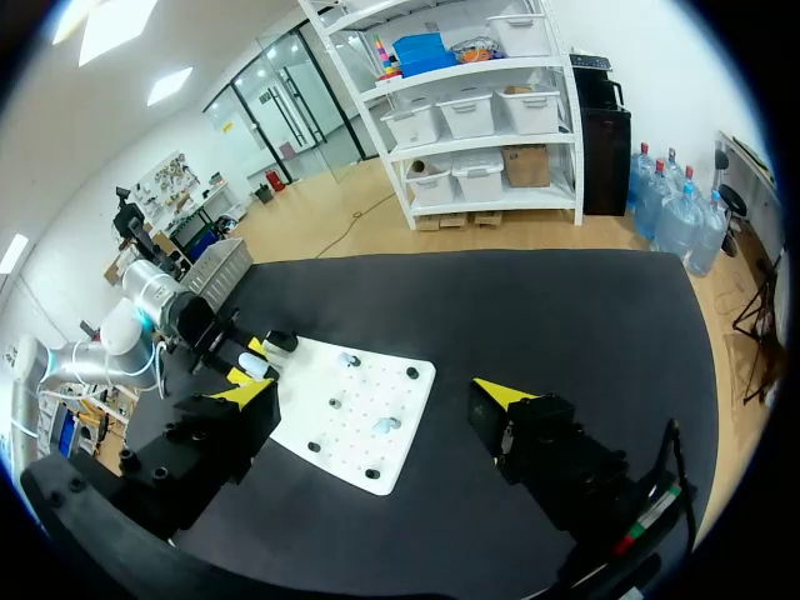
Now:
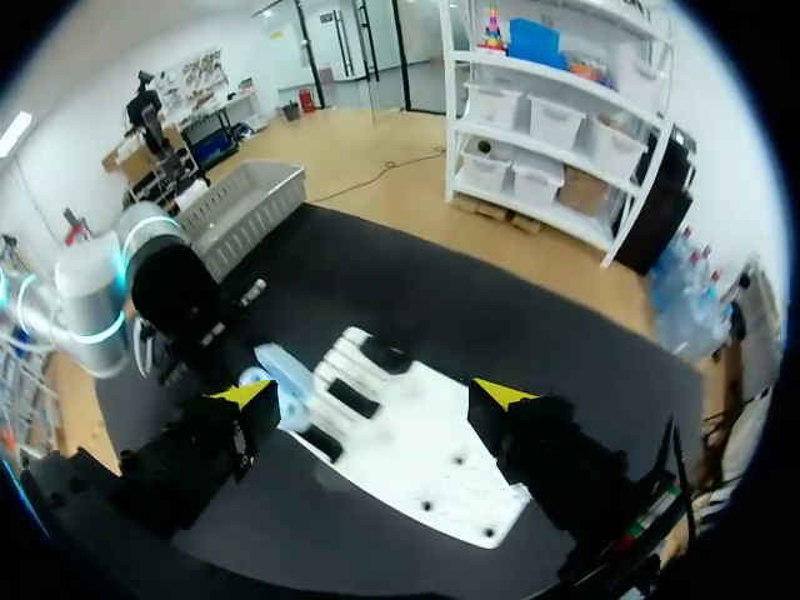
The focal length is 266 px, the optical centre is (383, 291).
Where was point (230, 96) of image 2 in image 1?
[205, 194]
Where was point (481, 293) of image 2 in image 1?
[361, 276]
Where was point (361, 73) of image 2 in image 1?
[312, 139]
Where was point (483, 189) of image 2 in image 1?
[437, 204]
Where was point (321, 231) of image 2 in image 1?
[261, 278]
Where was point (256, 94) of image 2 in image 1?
[228, 186]
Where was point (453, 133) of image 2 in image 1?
[390, 166]
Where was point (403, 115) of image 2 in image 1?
[361, 166]
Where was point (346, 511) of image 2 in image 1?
[267, 461]
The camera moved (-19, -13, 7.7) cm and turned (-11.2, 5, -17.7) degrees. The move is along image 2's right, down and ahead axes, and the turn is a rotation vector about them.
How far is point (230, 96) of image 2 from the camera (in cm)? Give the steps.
Match in image 1: (205, 194)
Lens distortion: too large to triangulate
Estimated depth ~ 278.7 cm
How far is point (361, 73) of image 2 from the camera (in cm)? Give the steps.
Match in image 1: (312, 139)
Lens distortion: too large to triangulate
Estimated depth ~ 276.6 cm
